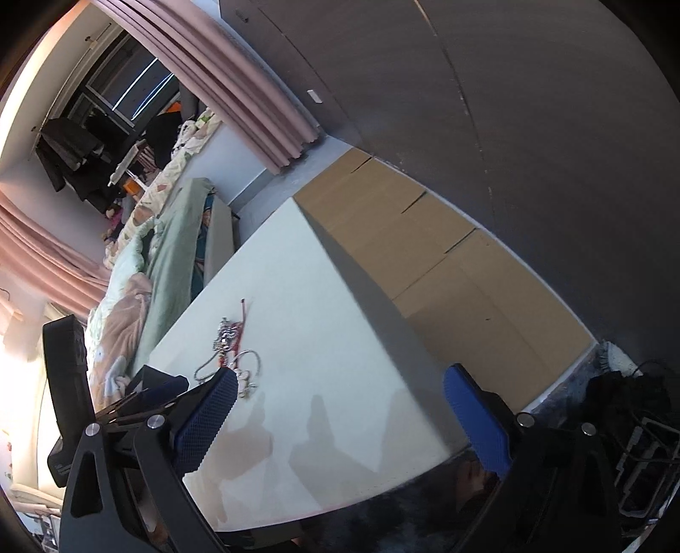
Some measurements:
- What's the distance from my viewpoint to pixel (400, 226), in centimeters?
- Approximately 84.0 cm
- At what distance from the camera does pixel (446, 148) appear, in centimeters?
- Approximately 53.9 cm
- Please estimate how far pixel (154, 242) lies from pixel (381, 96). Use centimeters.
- Approximately 103.4 cm
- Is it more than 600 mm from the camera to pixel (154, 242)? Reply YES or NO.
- YES
